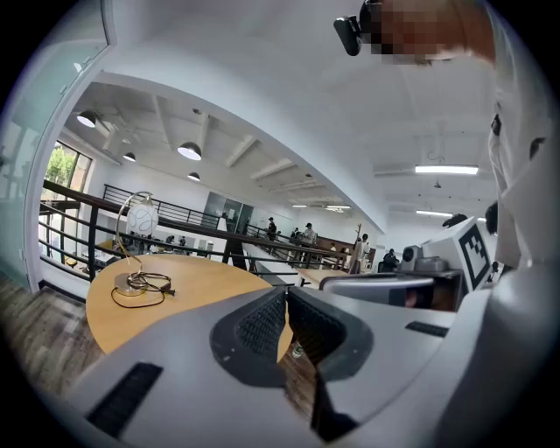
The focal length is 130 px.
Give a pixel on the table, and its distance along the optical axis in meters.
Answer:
(192,281), 0.615 meters

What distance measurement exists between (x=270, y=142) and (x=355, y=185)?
82.80 inches

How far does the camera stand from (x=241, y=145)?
13.594 feet

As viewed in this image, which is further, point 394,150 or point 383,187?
point 383,187

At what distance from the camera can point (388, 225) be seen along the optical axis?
443.4 cm

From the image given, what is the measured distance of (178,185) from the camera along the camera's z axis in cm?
496.3

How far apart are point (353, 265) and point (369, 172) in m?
2.54

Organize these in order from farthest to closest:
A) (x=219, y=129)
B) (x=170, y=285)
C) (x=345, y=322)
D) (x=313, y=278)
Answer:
(x=219, y=129) → (x=313, y=278) → (x=170, y=285) → (x=345, y=322)

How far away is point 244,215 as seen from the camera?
6421 millimetres

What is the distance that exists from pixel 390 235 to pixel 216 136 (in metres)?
7.35

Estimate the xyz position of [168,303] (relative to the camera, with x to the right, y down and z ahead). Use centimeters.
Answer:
(-45.1, 31.7, 38.3)

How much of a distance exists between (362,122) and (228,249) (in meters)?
2.96

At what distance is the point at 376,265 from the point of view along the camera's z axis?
458.1 cm

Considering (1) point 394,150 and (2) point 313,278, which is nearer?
(2) point 313,278

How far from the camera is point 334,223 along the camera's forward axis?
594.9 cm

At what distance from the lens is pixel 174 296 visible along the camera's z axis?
0.44m

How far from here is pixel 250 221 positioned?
252.79 inches

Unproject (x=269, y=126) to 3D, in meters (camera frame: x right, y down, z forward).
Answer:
(-0.139, -1.152, 1.356)
